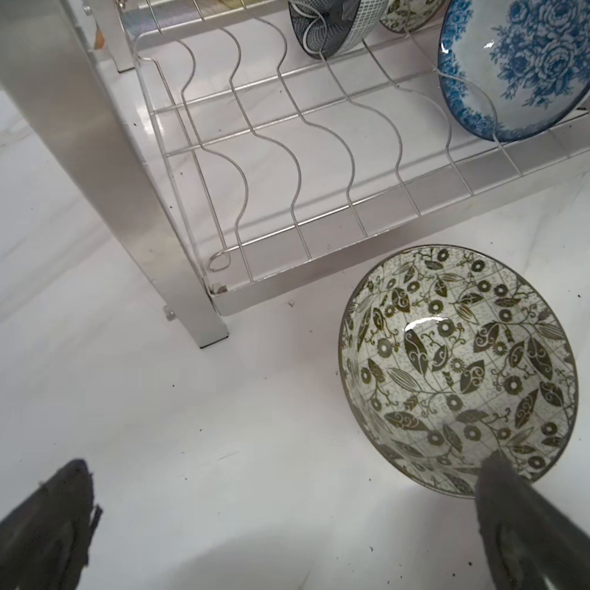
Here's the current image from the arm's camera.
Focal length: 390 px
Quick check: is the gripper on the right side of the blue flowered bowl at (536, 18)?
No.

As seen from the wrist camera, should the leaf-patterned bowl at (455, 354) be pushed left or right so that it lines up with the gripper?
Left.

With the leaf-patterned bowl at (455, 354) as the reference, is the blue flowered bowl at (536, 18) down or up on screen?
Up.

